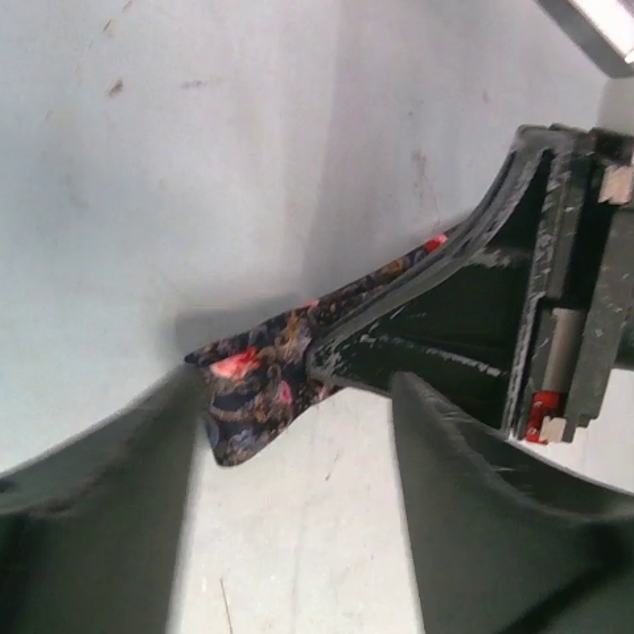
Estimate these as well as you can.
[request] Looking down the gripper's axis, how far ahead of the tips is the fabric at (252, 363) (millimetres)?
[reply] 35 mm.
[request] How big is the sideways gap from the hand to the fabric at (252, 363), and which way (millimetres)?
[reply] 15 mm to the left.
